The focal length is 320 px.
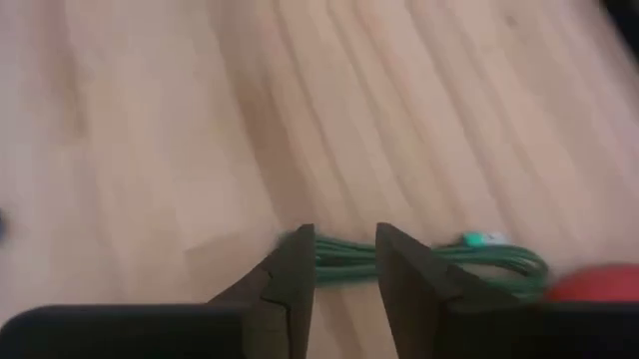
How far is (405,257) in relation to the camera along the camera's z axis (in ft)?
0.258

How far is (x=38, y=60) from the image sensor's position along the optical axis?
25.1 centimetres

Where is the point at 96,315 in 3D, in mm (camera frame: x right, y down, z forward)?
(-23, 14, 34)

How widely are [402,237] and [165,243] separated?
18.2cm

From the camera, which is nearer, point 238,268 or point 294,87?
point 238,268

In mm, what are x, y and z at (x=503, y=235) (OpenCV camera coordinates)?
(122, 35, 210)

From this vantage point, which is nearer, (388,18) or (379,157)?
(379,157)

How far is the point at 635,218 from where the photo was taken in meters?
0.208

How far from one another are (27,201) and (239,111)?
0.538 feet

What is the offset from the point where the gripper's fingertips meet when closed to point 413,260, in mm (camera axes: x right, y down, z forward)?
(13, 0, -32)

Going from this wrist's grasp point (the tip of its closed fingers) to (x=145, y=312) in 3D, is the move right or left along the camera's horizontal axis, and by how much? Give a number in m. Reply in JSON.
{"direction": "left", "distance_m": 0.029}

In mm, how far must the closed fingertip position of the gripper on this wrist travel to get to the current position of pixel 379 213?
112

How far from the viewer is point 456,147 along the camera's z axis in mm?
223

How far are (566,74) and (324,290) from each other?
0.751ft

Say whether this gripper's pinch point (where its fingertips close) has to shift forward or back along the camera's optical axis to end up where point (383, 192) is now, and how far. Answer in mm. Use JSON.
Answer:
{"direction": "forward", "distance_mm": 110}

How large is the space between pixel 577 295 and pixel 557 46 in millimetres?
174

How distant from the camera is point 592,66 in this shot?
23.0 cm

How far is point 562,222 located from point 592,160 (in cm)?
5.0

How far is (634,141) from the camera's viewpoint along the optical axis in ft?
0.716

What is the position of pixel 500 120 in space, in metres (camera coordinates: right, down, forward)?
(0.129, -0.043, 0.225)

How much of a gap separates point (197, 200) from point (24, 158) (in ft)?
0.447

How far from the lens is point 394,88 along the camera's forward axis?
23.3 centimetres

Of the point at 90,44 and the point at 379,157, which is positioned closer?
the point at 379,157

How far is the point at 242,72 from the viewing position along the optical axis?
0.792 ft

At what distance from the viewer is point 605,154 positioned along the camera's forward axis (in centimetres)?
21.7
